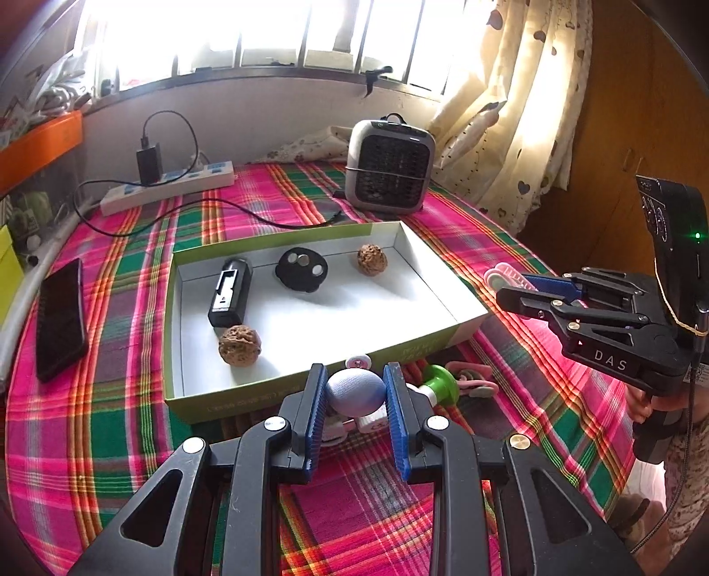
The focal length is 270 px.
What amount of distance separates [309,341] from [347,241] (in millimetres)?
125

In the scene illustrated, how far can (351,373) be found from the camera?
0.353 feet

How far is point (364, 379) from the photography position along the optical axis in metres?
0.11

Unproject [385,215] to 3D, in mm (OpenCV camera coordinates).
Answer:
(46, -127, 385)

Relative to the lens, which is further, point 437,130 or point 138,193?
point 437,130

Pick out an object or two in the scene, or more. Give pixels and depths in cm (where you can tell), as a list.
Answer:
- pink clip (500, 275): 17.8 cm
- plaid counter (111, 426)
- pale lavender ball (356, 392): 10.5 cm
- green-rimmed box (178, 319): 18.9 cm

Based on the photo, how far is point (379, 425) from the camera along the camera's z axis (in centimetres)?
15.3

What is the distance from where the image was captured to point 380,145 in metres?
0.31

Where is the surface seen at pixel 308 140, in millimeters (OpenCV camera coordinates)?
(-96, -341, 500)

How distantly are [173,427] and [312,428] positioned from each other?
128 mm

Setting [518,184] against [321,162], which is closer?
[321,162]

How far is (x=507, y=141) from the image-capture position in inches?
24.15

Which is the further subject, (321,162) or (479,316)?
(321,162)

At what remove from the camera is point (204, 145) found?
0.45 m

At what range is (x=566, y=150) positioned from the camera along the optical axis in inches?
25.52

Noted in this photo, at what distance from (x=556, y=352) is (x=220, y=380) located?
32.2 cm

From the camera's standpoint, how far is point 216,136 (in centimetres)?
44.7

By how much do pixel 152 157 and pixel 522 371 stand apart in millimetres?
579
